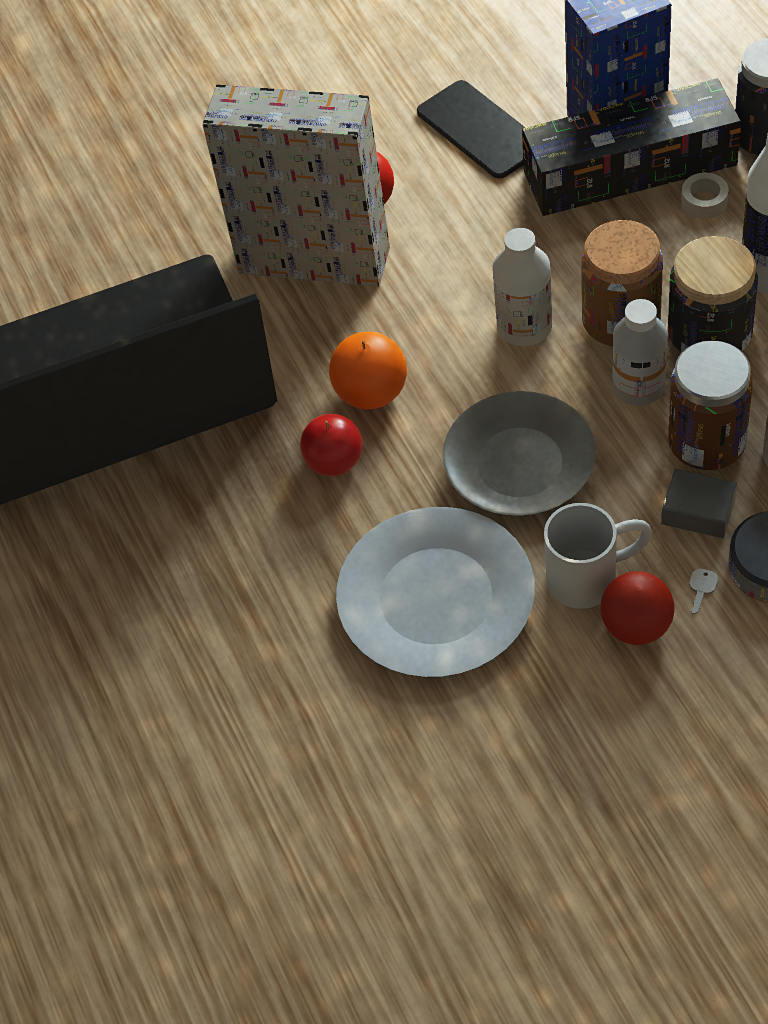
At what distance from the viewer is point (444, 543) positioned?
5.856 feet

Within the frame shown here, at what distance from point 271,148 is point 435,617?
0.491 metres

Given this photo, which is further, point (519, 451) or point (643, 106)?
point (643, 106)

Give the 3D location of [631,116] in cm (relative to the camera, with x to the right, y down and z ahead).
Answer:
(26.4, -42.2, 199.1)

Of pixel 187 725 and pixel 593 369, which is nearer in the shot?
pixel 187 725

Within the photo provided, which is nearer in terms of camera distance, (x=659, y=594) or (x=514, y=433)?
(x=659, y=594)

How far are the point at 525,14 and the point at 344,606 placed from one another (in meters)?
0.833

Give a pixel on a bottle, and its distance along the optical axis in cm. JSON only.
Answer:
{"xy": [639, 354], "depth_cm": 179.5}

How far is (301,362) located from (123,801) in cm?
51.1

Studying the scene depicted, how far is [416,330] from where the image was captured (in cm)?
194.2

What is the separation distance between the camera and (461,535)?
5.850ft

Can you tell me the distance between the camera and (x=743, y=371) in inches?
67.98

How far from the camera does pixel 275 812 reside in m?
1.651

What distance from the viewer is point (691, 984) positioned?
60.19 inches

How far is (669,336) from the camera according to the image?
1895 mm

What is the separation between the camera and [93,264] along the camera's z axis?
203.9cm

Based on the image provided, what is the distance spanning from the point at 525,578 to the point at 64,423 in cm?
46.1

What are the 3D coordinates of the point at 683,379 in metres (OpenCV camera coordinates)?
(0.277, -0.123, 1.728)
